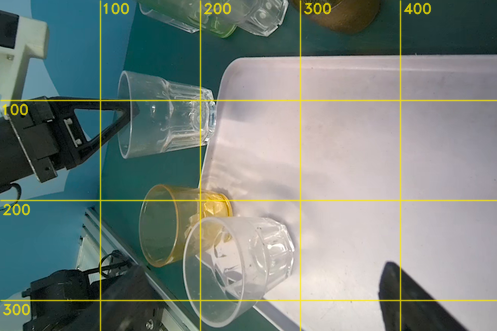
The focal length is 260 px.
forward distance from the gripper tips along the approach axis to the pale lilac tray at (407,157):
13 centimetres
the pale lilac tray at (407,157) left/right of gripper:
right
